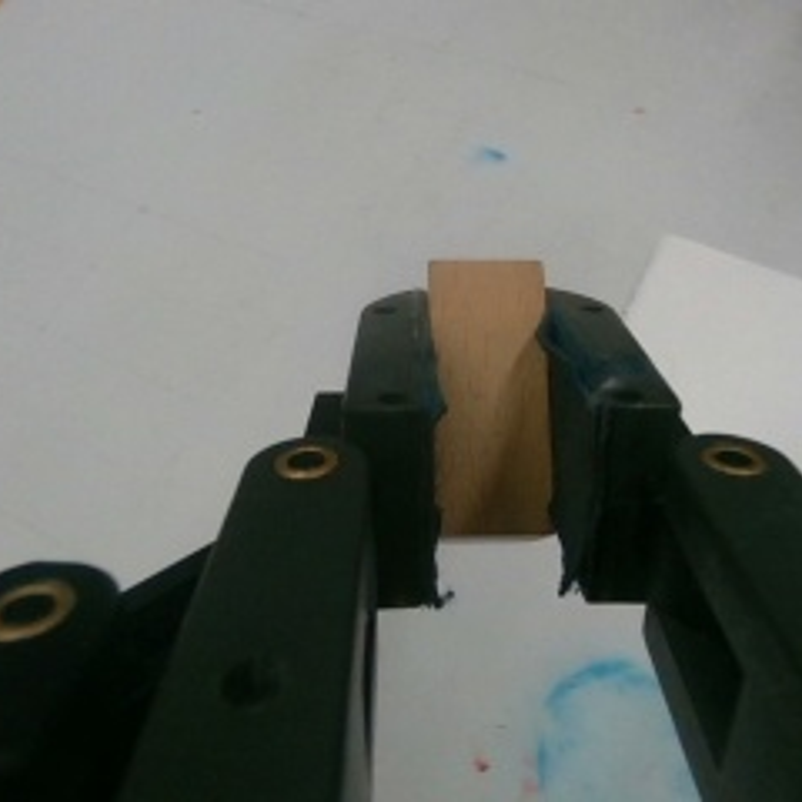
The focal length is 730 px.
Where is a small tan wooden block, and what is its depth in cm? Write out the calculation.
Position in the image: (486, 292)
Edges: (485, 263), (496, 534)
Size in pixels = √((496 - 485)² + (534 - 263)²) = 271 px
Actual size ≈ 3.9 cm
Distance = focal length · actual size / size in pixels = 730 · 3.9 / 271 = 10.5 cm
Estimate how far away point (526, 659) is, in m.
0.20
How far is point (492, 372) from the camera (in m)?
0.10
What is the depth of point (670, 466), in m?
0.08
